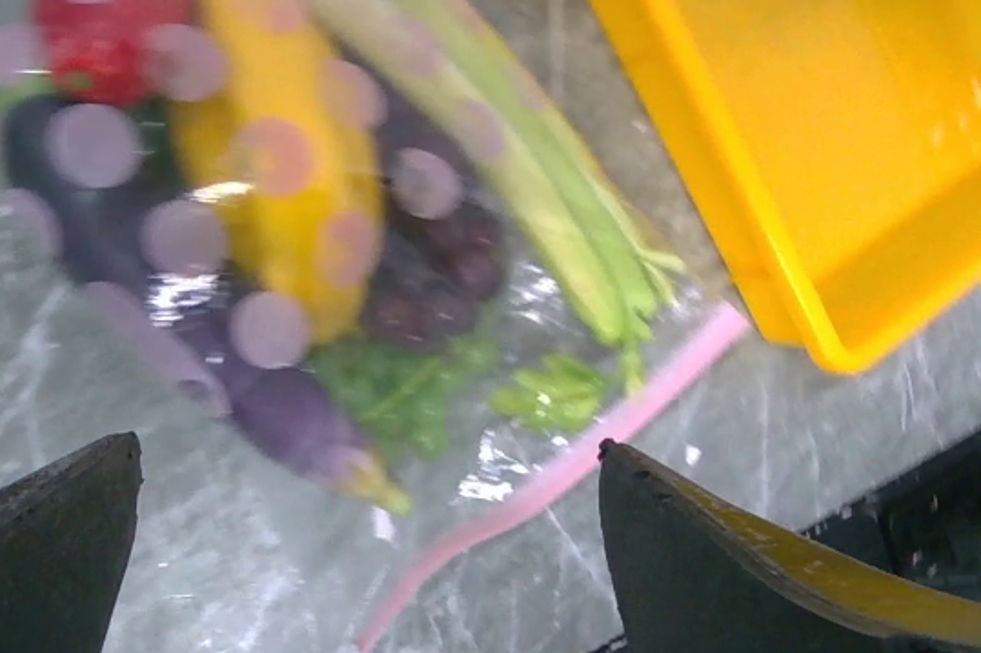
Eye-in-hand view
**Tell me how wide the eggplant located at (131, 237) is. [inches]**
It's about 1.7 in across.

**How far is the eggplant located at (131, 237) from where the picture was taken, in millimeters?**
258 mm.

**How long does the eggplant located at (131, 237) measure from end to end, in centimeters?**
I make the eggplant located at (131, 237) about 19.2 cm.

